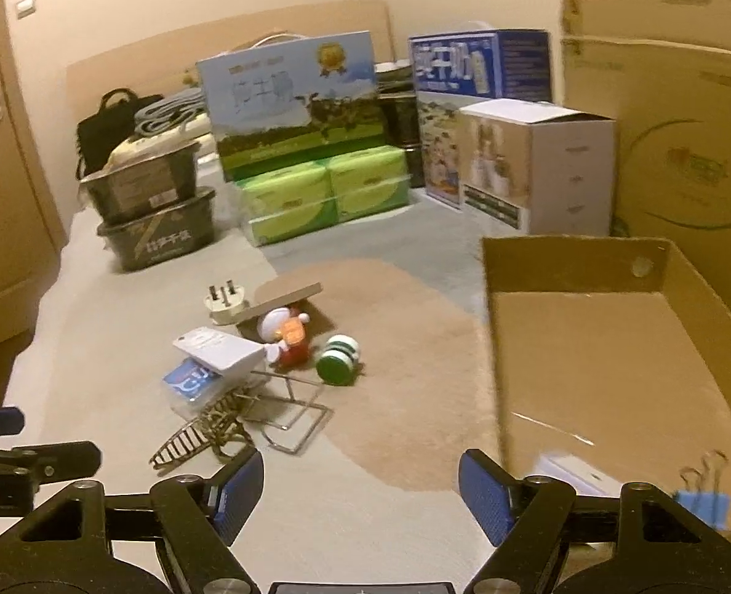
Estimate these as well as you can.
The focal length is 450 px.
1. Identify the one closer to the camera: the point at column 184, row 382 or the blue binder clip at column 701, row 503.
The blue binder clip at column 701, row 503.
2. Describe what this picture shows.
A robot gripper faces a cloth-covered surface with a pile of small items, including a hair clip, a plug adapter and a toy figure, beside an open cardboard box, with packages and containers behind them.
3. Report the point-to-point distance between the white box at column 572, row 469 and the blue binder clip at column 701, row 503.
9.9 cm.
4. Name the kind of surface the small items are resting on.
A cloth-covered surface, apparently a bed
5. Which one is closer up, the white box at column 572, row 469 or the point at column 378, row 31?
The white box at column 572, row 469.
